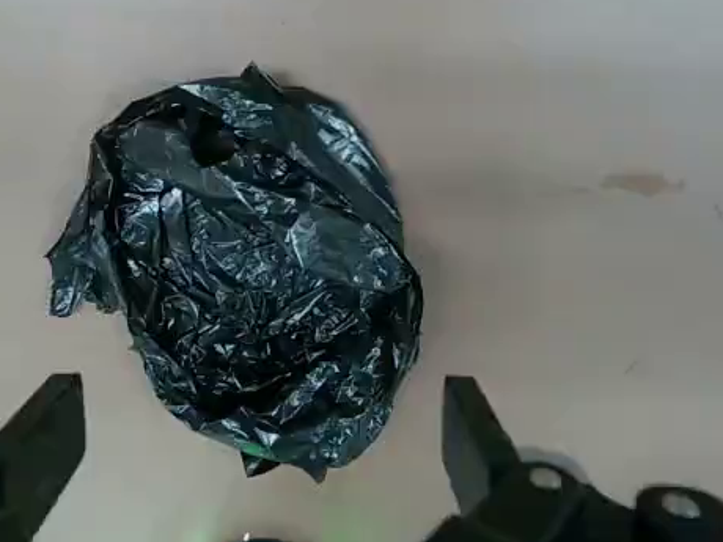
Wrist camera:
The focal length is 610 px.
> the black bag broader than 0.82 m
No
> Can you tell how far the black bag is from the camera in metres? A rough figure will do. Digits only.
0.61
